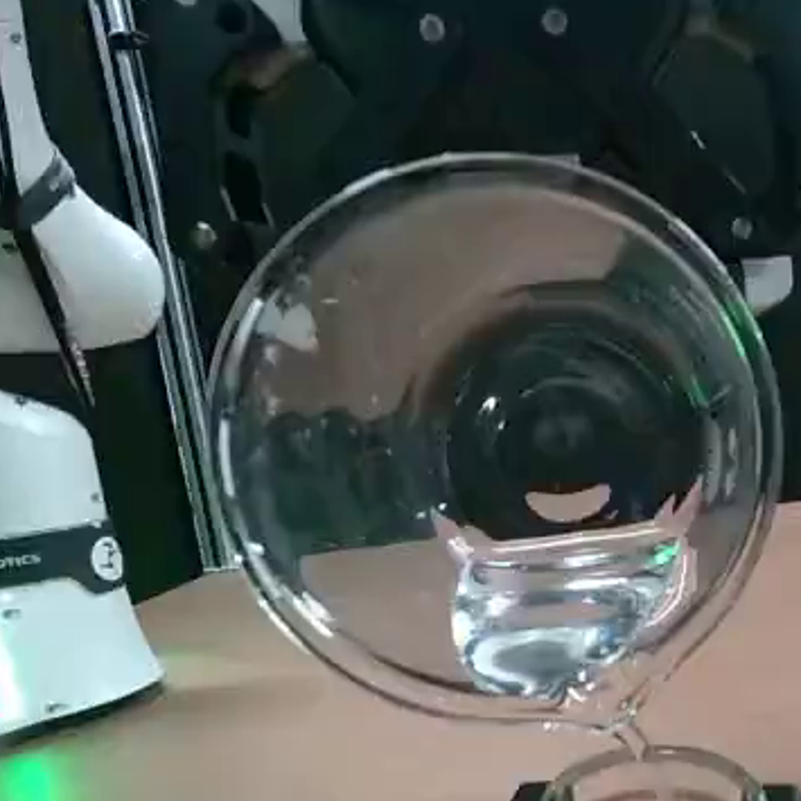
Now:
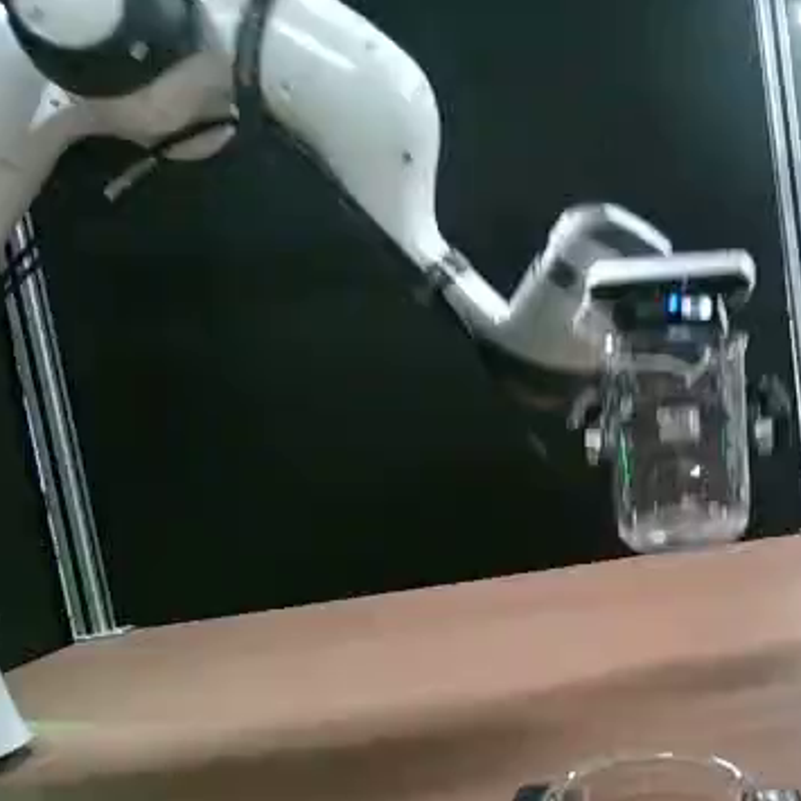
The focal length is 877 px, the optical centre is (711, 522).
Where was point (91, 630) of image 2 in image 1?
[219, 562]
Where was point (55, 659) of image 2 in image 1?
[180, 594]
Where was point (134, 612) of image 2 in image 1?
hidden
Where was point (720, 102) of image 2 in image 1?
out of view
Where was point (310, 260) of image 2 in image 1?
hidden
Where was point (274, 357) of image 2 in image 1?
hidden
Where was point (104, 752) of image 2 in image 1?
[226, 693]
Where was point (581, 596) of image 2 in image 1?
hidden
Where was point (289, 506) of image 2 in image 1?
hidden
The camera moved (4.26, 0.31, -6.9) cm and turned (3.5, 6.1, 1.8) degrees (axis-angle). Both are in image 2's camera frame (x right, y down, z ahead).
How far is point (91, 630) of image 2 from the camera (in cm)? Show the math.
Same point in image 1: (219, 562)
Lens distortion: small
With the camera's turn undone = (219, 562) rotated by (-3.5, -6.1, -1.8) degrees = (87, 639)
Shift in y = 639 − 630 = 9 px, too small to triangulate
Depth ≈ 130.3 cm
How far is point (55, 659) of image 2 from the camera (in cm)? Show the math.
Same point in image 1: (180, 594)
Lens distortion: too large to triangulate
Depth ≈ 116.7 cm
